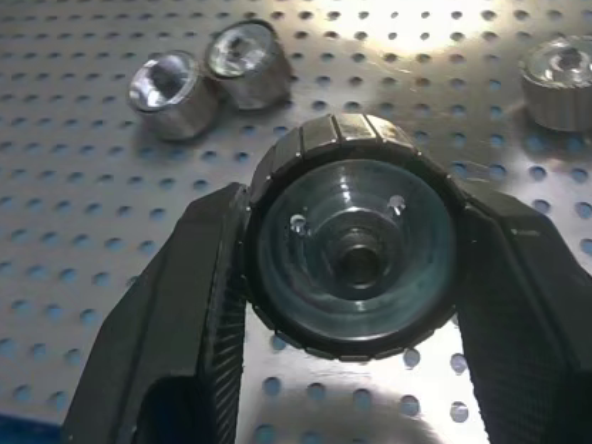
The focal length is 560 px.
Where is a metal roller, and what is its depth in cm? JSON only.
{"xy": [172, 93], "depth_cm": 25.0}
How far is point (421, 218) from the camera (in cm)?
8.9
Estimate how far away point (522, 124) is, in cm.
22.1
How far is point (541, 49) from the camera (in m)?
0.22
